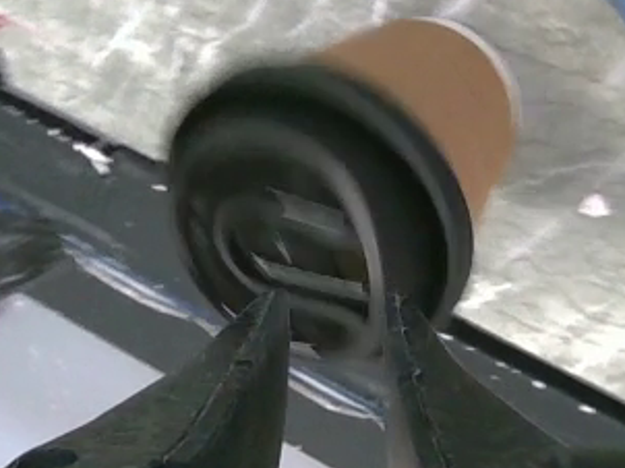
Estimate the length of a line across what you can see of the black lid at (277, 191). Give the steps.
True span ~ 8.0 cm
Edge pixels: (173, 148), (467, 270)
Apparent span = sqrt((467 - 173)**2 + (270 - 148)**2) = 318 px
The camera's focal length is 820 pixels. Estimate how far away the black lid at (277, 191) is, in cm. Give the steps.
Depth = focal length * true span / apparent span = 820 * 8.0 / 318 = 20.6 cm
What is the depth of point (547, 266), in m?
0.296
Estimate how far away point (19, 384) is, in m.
0.509
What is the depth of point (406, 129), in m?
0.189
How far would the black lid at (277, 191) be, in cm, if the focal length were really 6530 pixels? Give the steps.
Depth = focal length * true span / apparent span = 6530 * 8.0 / 318 = 164.3 cm
